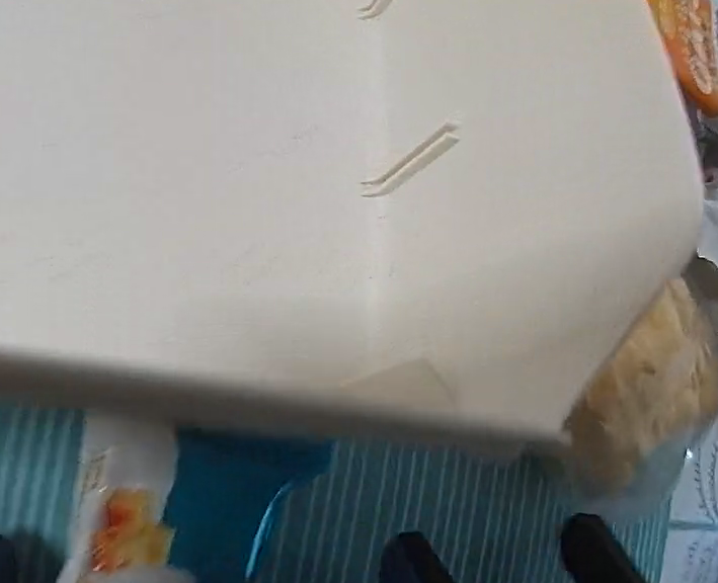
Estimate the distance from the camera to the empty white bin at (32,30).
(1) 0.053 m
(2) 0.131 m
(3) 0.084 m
2

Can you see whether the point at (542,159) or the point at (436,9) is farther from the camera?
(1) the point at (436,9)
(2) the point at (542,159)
1

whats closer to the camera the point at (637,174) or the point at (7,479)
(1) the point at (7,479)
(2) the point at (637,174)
2

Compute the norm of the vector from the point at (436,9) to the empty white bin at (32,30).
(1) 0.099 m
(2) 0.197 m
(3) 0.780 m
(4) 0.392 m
1

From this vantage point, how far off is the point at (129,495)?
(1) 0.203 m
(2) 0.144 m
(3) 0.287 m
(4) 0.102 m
4

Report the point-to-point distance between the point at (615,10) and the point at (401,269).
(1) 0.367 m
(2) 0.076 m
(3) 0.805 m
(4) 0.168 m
2

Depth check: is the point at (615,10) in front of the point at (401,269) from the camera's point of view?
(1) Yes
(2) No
1

